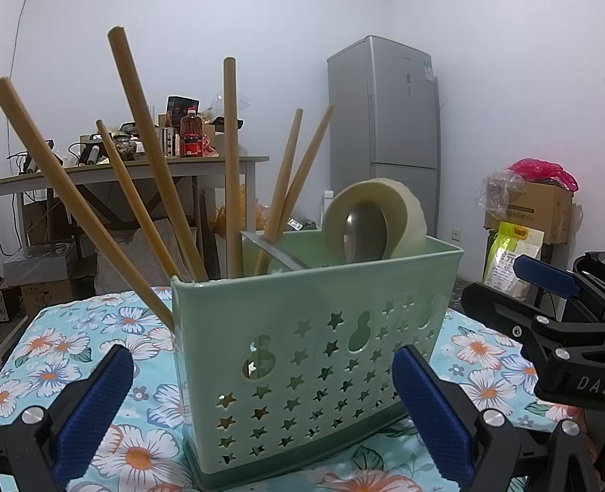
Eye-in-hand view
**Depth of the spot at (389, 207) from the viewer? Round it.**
That's 21 cm.

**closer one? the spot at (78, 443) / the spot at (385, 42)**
It looks like the spot at (78, 443) is nearer.

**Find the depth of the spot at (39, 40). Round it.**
The camera is 144 cm from the spot at (39, 40).

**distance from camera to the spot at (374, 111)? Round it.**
191 cm from the camera.

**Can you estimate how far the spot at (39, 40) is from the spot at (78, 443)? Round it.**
It's about 288 cm.

